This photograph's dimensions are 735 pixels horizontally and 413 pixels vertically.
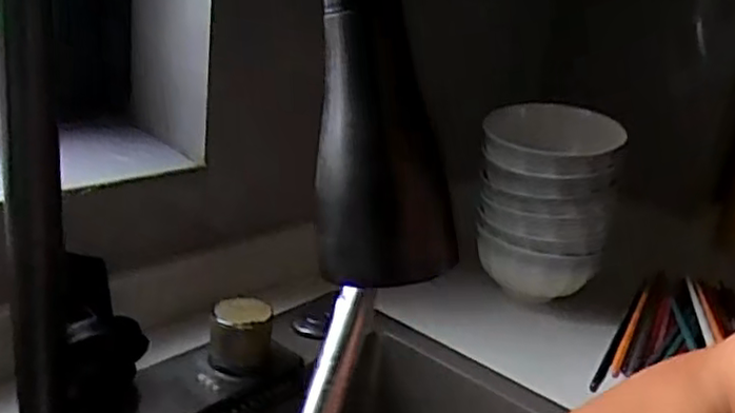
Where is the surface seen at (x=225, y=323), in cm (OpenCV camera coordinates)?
(-10.3, 8.5, 51.7)

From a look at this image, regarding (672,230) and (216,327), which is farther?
(672,230)

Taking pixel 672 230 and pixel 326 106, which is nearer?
pixel 326 106

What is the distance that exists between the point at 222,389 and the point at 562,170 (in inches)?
13.10

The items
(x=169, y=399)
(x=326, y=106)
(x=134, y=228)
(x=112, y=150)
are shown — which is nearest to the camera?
(x=326, y=106)

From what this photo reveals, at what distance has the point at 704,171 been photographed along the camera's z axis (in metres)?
0.943

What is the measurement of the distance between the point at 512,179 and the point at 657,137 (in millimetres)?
352

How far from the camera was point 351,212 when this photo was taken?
0.247 meters

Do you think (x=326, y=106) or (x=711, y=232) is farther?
(x=711, y=232)

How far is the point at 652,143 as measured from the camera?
0.869 metres

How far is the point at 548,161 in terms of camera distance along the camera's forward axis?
608 millimetres

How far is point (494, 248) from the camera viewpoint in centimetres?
66.3

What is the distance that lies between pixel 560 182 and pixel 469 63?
0.496 ft

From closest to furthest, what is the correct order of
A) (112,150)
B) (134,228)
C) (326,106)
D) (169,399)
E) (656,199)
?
(326,106) → (169,399) → (112,150) → (134,228) → (656,199)

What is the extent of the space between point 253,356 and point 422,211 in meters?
0.323

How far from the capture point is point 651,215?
3.108ft

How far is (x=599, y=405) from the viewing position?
0.312 m

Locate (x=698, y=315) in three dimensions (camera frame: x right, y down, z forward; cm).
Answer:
(28.0, 9.2, 60.0)

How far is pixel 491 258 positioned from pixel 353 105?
452 mm

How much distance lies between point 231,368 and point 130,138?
0.722ft

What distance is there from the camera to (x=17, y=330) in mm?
400

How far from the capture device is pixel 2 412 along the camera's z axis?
480 mm

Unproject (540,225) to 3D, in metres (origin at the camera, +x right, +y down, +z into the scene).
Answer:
(0.156, 0.017, 0.639)
